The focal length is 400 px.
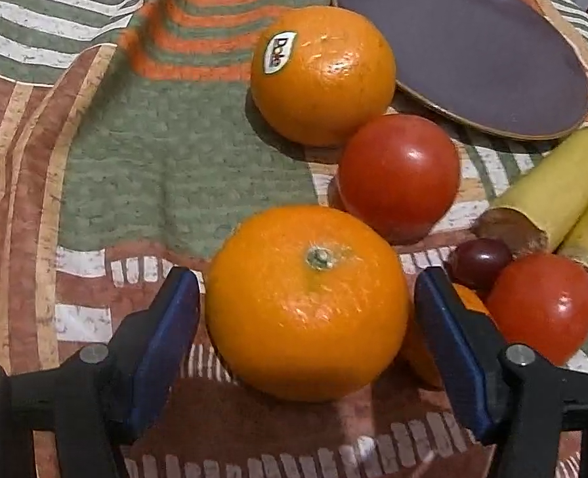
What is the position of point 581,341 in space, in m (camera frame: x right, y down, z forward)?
(0.105, 0.043, 0.120)

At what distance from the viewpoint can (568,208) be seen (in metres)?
0.148

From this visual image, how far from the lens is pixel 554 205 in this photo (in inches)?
5.77

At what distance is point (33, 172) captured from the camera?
132 mm

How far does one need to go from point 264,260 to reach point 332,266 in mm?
18

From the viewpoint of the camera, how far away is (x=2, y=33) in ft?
0.543

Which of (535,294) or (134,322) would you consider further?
(535,294)

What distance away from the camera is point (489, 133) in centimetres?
18.6

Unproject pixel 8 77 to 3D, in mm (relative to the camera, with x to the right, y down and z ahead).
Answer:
(-158, -80, 167)

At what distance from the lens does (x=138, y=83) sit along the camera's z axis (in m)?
0.181

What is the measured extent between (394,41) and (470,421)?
215mm

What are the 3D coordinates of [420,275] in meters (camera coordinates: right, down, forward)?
(0.035, 0.011, 0.109)

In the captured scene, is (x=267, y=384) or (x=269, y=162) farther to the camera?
(x=269, y=162)

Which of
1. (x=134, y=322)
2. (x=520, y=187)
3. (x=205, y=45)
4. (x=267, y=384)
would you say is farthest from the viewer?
(x=205, y=45)

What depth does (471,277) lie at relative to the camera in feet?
0.500

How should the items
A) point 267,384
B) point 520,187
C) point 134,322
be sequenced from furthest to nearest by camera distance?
1. point 520,187
2. point 267,384
3. point 134,322

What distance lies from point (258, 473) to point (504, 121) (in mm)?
210

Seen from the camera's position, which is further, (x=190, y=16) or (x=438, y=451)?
(x=190, y=16)

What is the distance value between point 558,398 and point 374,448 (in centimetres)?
7.4

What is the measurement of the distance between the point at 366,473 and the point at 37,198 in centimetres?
15.0

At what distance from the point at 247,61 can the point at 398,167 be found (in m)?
0.114

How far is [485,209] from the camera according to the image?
0.175m

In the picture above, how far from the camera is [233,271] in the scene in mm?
112
